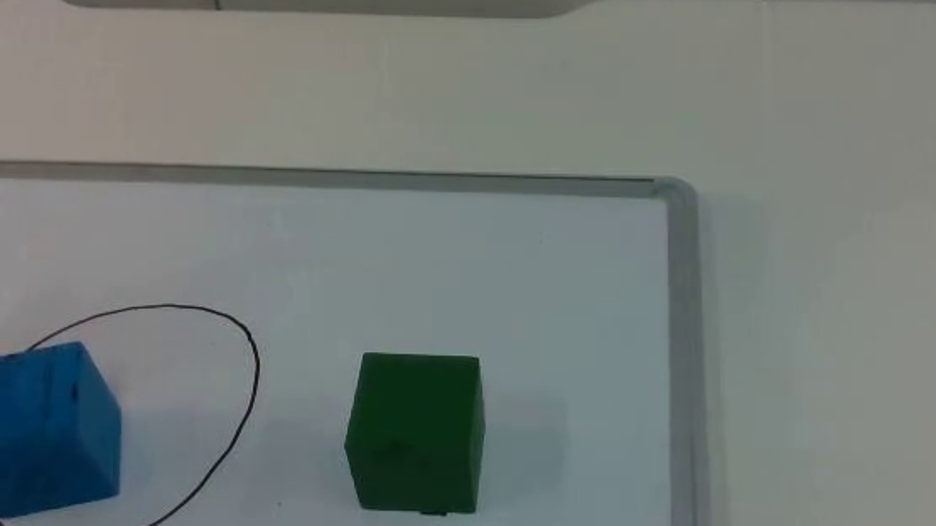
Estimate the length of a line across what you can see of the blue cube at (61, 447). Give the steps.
Real size ≈ 7.0 cm
Edge pixels: (61, 344), (61, 508)
Apparent size = 508 - 344 = 164 px
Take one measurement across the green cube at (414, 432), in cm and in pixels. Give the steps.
Real size ≈ 6.6 cm
Edge pixels: (411, 510), (418, 354)
Apparent size = sqrt((418 - 411)^2 + (510 - 354)^2) = 156 px
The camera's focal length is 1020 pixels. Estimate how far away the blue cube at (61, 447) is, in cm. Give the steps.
Depth = focal length * real size / apparent size = 1020 * 7.0 / 164 = 43.5 cm
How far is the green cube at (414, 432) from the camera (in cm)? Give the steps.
Depth = focal length * real size / apparent size = 1020 * 6.6 / 156 = 43.2 cm
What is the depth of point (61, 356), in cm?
43.2
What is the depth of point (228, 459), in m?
0.462
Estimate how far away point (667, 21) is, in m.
0.694
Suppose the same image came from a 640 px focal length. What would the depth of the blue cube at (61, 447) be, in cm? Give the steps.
Depth = focal length * real size / apparent size = 640 * 7.0 / 164 = 27.3 cm
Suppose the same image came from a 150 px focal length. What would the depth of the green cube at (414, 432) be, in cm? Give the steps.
Depth = focal length * real size / apparent size = 150 * 6.6 / 156 = 6.3 cm
